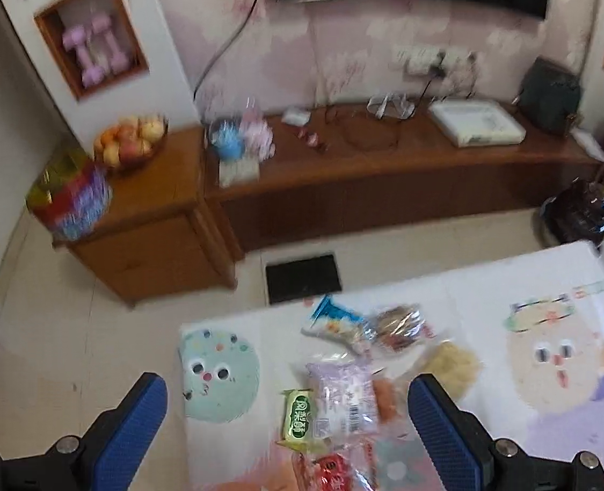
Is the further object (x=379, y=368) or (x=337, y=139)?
(x=337, y=139)

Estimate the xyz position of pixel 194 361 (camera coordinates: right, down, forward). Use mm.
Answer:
(-130, 138, 365)

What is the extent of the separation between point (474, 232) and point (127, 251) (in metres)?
1.28

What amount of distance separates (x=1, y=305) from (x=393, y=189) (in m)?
2.06

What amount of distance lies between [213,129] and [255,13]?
1.407 ft

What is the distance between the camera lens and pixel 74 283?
1293mm

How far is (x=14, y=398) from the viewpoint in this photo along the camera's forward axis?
95.2cm

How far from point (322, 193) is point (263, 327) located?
0.73 meters

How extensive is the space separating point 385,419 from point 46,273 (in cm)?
178.5

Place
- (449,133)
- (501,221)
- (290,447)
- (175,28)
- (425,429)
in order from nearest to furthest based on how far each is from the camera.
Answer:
(425,429), (290,447), (175,28), (449,133), (501,221)

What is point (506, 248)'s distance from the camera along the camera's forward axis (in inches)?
46.42

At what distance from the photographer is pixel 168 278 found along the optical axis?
106.8 centimetres

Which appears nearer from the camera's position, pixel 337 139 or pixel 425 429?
pixel 425 429

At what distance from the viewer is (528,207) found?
125.5cm

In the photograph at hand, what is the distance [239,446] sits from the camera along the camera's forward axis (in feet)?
0.99

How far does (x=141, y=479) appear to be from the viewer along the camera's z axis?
77.8cm

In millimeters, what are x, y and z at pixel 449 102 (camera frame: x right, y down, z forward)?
(575, -571, 1117)

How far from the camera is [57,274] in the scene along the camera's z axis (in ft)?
4.41

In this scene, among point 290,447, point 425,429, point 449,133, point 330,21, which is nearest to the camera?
point 425,429

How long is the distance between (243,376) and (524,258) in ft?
1.38

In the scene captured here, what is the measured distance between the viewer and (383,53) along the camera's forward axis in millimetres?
1053

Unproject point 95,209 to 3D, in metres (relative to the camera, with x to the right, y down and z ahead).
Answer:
(-0.564, -0.117, 0.780)
